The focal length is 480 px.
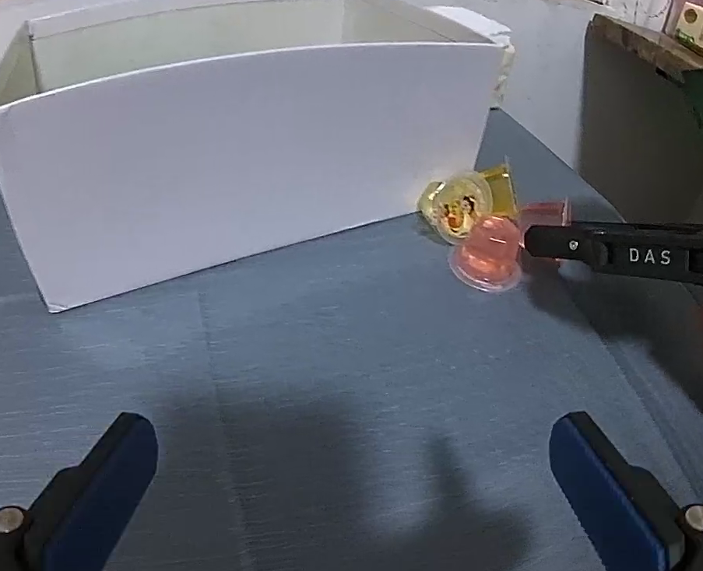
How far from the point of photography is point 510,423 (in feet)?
0.686

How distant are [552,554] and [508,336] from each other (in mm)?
119

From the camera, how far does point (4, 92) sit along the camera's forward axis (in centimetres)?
18.4

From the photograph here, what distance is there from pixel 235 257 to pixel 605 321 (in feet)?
0.736

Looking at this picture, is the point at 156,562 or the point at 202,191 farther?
the point at 202,191

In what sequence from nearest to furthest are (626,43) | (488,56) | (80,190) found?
(80,190) → (488,56) → (626,43)

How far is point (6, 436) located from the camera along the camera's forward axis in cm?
16.9

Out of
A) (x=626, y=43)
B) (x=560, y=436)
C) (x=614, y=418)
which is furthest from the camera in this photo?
(x=626, y=43)

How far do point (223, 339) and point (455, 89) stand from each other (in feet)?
0.622

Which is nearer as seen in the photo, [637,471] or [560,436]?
[637,471]

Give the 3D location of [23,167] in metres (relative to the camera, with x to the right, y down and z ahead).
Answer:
(-0.140, -0.050, 0.165)

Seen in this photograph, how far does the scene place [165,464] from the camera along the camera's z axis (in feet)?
0.580

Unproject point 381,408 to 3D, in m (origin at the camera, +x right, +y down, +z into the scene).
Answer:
(0.013, 0.055, 0.209)

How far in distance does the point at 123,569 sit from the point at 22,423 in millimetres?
85

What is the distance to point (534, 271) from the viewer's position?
0.289 metres

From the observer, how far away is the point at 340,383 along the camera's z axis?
0.217 metres

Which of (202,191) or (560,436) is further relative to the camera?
(202,191)

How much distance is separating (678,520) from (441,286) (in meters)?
0.211

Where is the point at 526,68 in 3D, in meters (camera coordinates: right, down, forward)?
(0.262, -0.324, 0.631)

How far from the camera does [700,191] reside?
3.427ft

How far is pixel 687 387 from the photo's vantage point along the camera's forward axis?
0.758 ft

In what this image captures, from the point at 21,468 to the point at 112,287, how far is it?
10.9 cm

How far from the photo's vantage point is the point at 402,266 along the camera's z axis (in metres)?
0.279
